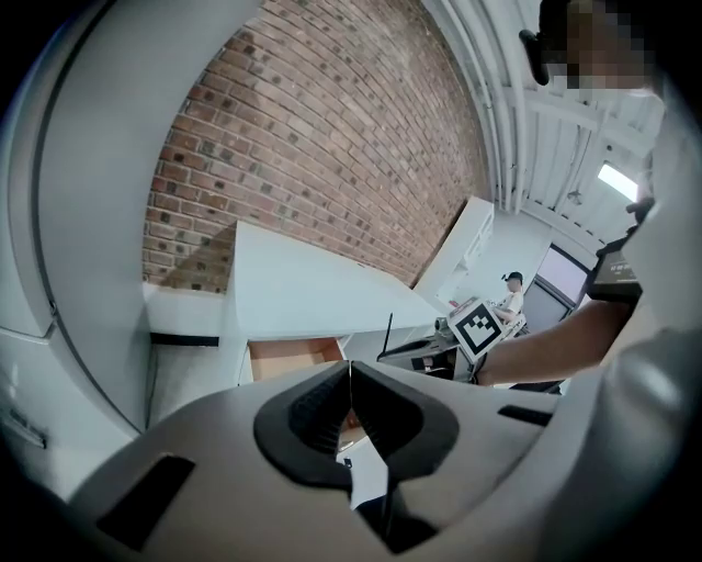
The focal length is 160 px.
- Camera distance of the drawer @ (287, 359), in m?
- 0.475 m.
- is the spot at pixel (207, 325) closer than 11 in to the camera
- No.
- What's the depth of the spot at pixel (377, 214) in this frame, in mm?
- 1043 mm.
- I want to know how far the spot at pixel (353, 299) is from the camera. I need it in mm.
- 553 mm.
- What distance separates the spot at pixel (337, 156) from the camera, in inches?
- 27.2 in.
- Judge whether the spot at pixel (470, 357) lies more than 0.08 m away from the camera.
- Yes.
